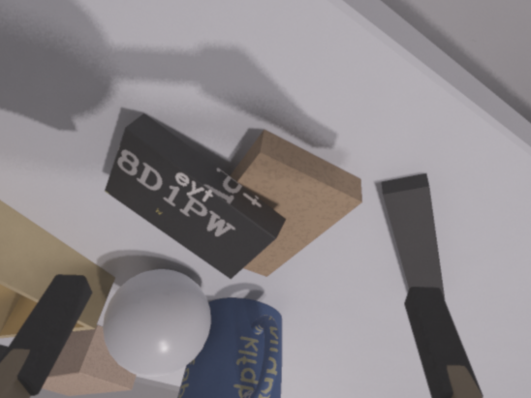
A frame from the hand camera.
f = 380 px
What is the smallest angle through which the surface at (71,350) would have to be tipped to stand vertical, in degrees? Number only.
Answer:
0
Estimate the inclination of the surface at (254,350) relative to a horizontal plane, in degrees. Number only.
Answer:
87
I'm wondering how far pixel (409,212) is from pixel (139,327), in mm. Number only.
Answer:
160
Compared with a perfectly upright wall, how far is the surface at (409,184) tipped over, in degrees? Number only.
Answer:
1
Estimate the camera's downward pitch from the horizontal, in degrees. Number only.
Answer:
40
